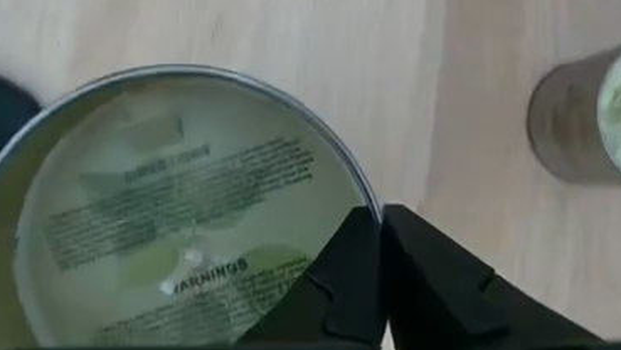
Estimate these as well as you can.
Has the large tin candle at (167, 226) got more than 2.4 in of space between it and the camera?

yes

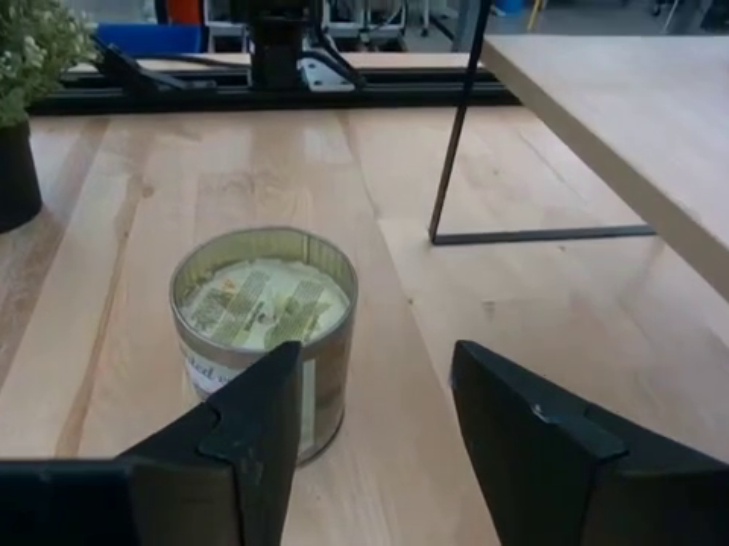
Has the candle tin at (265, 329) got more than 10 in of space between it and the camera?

no

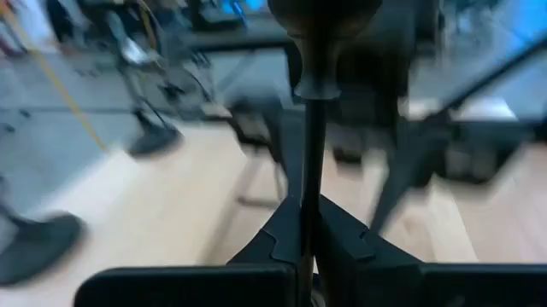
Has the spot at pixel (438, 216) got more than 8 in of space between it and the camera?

yes

